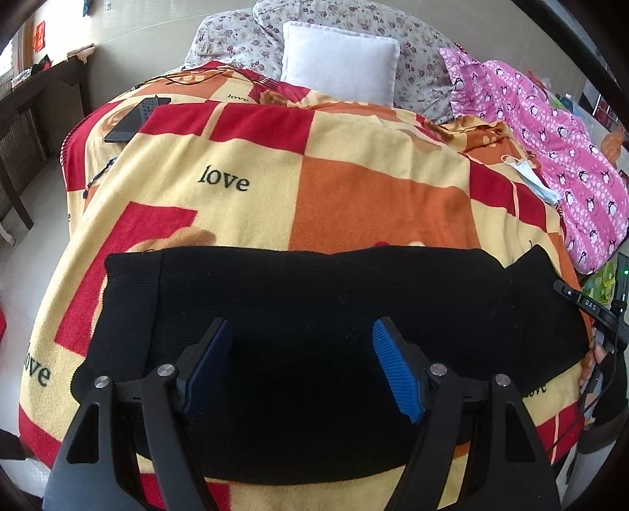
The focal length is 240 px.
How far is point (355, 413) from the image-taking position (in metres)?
0.109

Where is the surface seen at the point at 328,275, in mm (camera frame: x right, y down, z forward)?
(16, 12, 151)

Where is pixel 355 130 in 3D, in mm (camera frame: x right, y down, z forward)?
(66, -157, 266)

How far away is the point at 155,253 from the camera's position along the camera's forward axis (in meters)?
0.146

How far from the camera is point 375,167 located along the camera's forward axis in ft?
0.873

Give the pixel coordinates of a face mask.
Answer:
(530, 177)

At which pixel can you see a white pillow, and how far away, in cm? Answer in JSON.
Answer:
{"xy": [338, 63], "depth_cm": 56.1}

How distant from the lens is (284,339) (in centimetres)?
12.7

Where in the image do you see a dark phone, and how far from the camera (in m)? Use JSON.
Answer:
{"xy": [129, 122], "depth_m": 0.320}

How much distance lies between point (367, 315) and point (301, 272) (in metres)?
0.048

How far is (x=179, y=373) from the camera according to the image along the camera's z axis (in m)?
0.071

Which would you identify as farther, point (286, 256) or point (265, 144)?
point (265, 144)

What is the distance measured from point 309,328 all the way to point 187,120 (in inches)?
11.14

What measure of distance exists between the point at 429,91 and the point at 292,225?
0.928m

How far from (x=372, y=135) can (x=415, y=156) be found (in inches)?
2.47

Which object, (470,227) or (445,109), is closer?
(470,227)

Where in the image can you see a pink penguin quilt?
(550, 149)

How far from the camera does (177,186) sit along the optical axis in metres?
0.220

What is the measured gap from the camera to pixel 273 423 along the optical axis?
0.102 m

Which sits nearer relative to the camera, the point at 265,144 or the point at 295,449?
the point at 295,449

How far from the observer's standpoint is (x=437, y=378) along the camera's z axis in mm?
66

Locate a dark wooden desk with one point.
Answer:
[27, 102]
